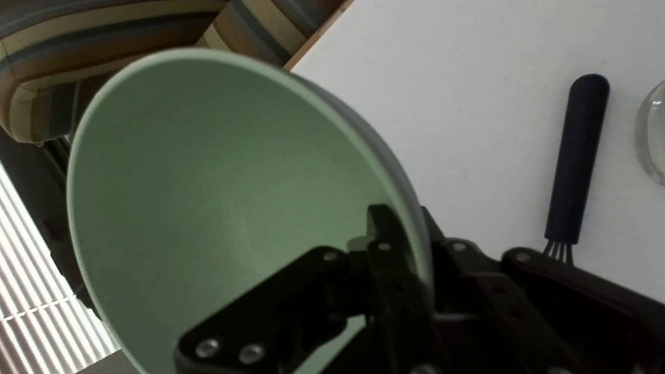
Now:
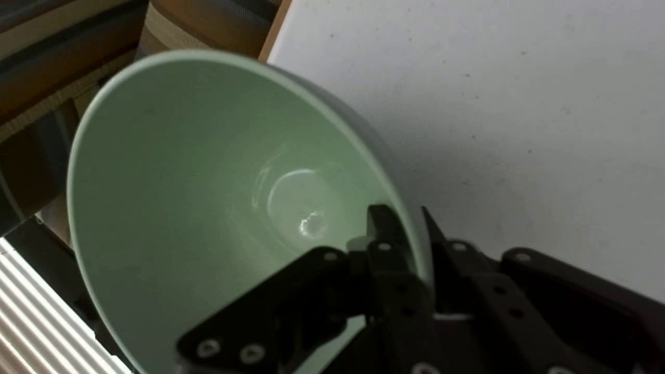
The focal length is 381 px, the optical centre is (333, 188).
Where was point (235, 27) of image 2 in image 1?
[264, 58]
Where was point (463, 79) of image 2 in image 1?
[369, 122]
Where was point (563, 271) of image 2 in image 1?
on the gripper
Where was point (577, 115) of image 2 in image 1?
[411, 151]
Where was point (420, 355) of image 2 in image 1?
on the gripper
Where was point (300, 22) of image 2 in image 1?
[302, 70]
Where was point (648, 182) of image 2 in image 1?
[432, 188]
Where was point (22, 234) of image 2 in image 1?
[16, 152]
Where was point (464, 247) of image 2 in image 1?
on the gripper
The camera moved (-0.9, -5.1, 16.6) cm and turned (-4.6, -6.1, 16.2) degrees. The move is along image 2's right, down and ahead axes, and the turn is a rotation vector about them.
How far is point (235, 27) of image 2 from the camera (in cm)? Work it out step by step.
Match in image 1: (264, 58)
Lens distortion: small
With the camera's turn undone = (264, 58) rotated by (4.6, 6.1, -16.2) degrees = (265, 45)
Parallax in x = 265 - 235 = 30 px
Pixels from centre = 265 - 333 = -68 px
Depth = (focal length × move right - pixels from centre × move ahead) / parallax = (381 × (-0.9) - (-68) × 16.6) / 30 = (-342.9 - (-1128.8)) / 30 = 785.9 / 30 = 26.2 cm
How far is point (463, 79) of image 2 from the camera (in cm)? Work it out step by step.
Match in image 1: (369, 122)
Lens distortion: small
With the camera's turn undone = (369, 122) rotated by (4.6, 6.1, -16.2) degrees = (386, 76)
Parallax in x = 386 - 463 = -77 px
Pixels from centre = 386 - 333 = 53 px
Depth = (focal length × move right - pixels from centre × move ahead) / parallax = (381 × (-0.9) - 53 × 16.6) / (-77) = (-342.9 - 879.8) / (-77) = -1222.7 / (-77) = 15.9 cm
